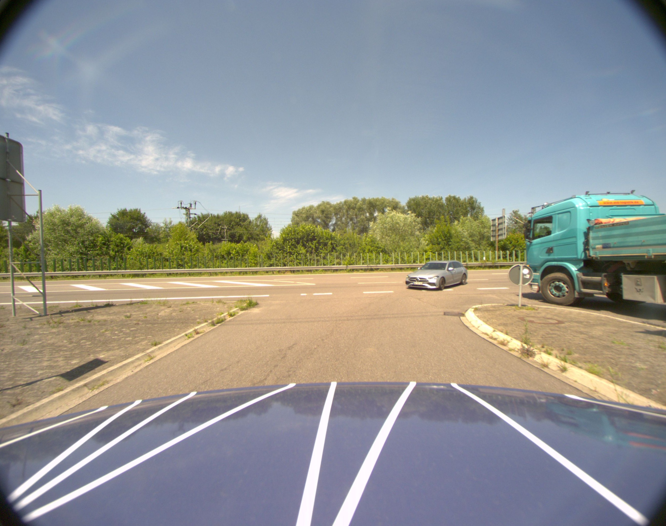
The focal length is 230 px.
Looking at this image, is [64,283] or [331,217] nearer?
[64,283]

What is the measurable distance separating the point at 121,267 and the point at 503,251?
43.5 m

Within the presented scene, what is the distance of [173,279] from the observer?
2066 cm

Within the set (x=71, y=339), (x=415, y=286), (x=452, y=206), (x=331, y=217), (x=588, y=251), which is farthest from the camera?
(x=452, y=206)

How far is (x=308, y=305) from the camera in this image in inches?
359

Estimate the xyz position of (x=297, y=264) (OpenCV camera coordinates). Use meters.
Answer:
(-4.00, -0.16, 25.24)

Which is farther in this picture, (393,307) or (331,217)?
(331,217)

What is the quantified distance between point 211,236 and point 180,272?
34885mm

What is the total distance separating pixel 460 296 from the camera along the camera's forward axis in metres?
10.6

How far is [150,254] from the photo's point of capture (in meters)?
24.7

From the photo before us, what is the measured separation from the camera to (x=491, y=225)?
28168 mm

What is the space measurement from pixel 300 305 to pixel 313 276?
11.8 meters

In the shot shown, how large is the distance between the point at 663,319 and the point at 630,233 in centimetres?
259

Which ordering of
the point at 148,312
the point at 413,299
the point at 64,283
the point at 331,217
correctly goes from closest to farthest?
the point at 148,312 → the point at 413,299 → the point at 64,283 → the point at 331,217

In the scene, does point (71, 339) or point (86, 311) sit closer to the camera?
point (71, 339)

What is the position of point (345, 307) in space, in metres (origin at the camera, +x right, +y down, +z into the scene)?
(0.41, 1.55, 8.64)

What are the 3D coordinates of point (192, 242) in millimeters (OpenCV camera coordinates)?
(-15728, -2605, 26008)

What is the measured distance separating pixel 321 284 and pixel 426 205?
193 ft

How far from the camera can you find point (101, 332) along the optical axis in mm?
5631

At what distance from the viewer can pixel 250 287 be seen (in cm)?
1503

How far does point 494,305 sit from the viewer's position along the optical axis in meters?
8.29

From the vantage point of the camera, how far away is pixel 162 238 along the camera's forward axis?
187 feet

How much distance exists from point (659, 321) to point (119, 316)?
1507 centimetres
